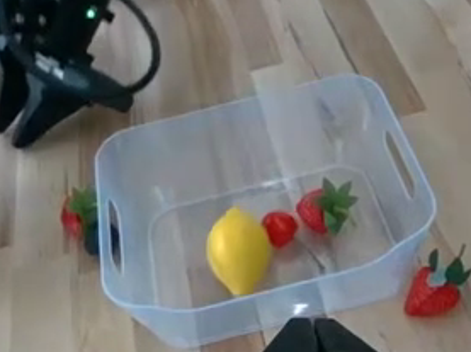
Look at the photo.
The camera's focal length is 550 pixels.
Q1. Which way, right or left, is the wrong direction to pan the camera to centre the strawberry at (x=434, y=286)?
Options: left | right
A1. left

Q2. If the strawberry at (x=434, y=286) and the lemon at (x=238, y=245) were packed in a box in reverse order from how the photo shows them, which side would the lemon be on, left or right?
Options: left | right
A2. right

